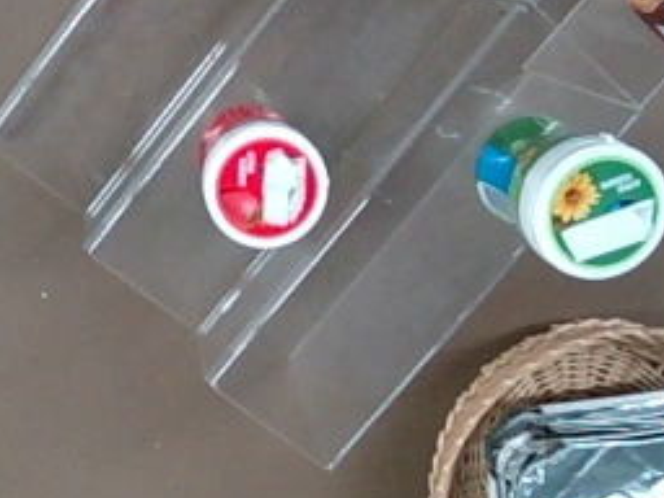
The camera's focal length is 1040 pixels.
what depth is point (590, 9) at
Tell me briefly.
Point (590, 9) has a depth from the camera of 49.4 cm.
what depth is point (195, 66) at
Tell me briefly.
Point (195, 66) has a depth from the camera of 56.8 cm.
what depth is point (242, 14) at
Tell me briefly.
Point (242, 14) has a depth from the camera of 56.5 cm.
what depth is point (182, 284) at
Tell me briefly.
Point (182, 284) has a depth from the camera of 59.7 cm.
